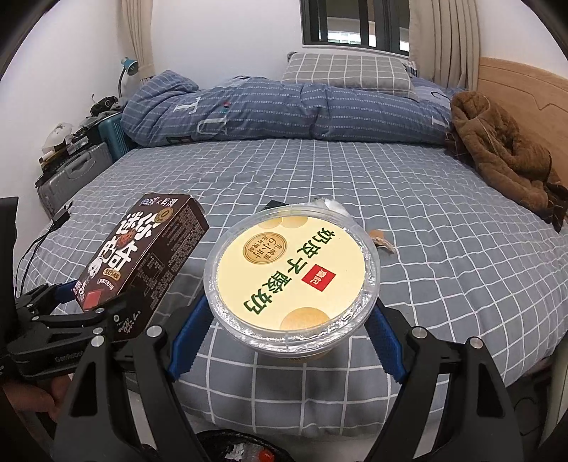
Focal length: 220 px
Locate the checked-sheet bed and estimate the distance from the camera (m). Don't guess: give 'can't see it' if it isn't shown. Answer: x=320, y=184, 0.488 metres
Could you estimate how far pixel x=174, y=60 is from the camera (m)? Answer: 0.926 metres
Which one is closer up, pixel x=279, y=273 or pixel x=224, y=57? Answer: pixel x=279, y=273
